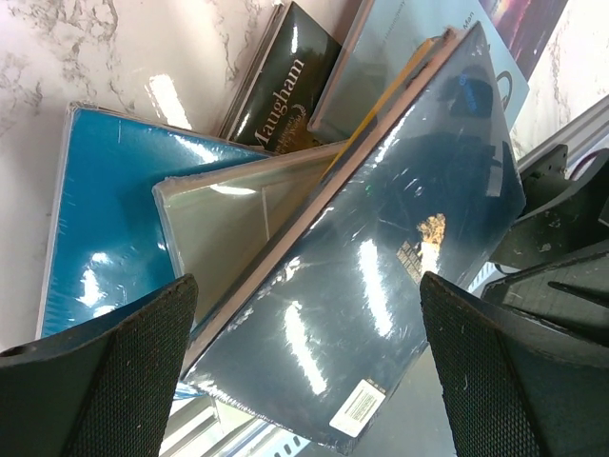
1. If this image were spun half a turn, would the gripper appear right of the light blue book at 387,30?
yes
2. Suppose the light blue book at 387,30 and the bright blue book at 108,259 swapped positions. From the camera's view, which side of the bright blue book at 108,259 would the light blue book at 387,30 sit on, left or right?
left
